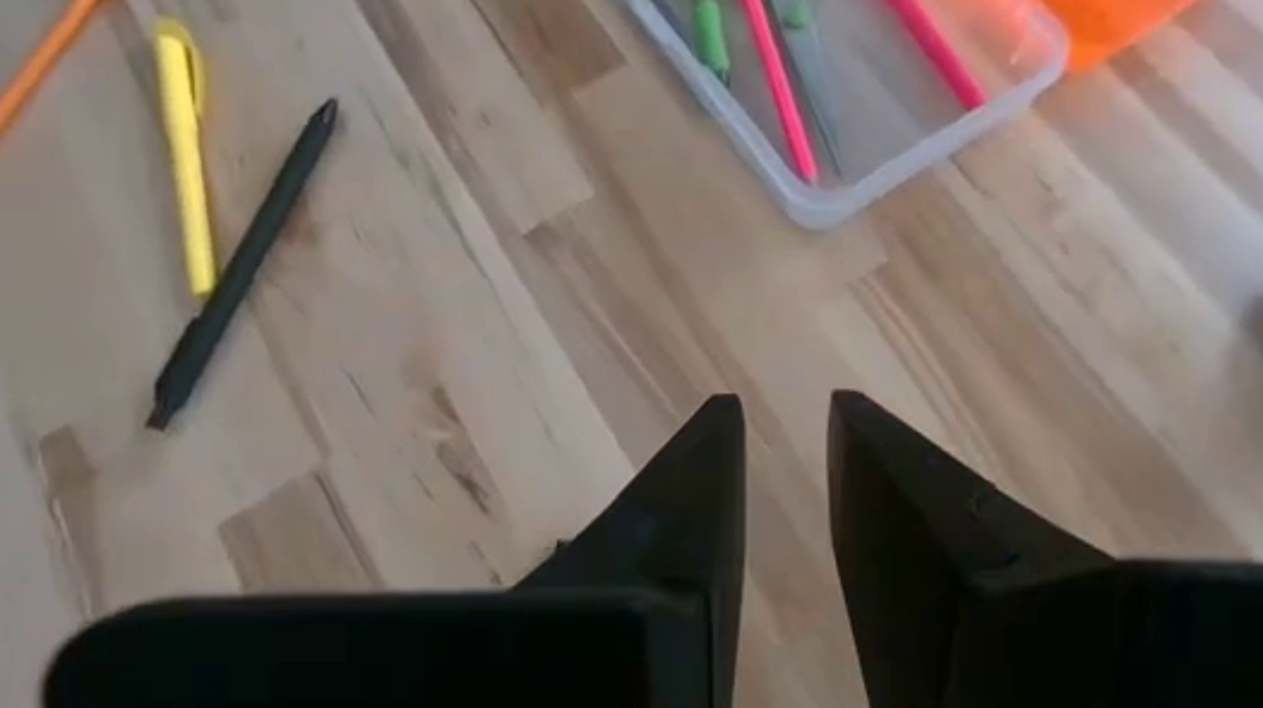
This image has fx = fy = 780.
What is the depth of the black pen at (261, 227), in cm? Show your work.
Actual size ≈ 14.4 cm
Edge pixels: (152, 425), (334, 98)
Size in the image = sqrt((334 - 152)^2 + (425 - 98)^2) = 374 px
Distance from the camera = focal length * actual size / size in the image = 780 * 14.4 / 374 = 30.0 cm
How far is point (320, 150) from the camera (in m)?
0.318
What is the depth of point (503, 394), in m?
0.285
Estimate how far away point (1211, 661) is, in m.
0.036
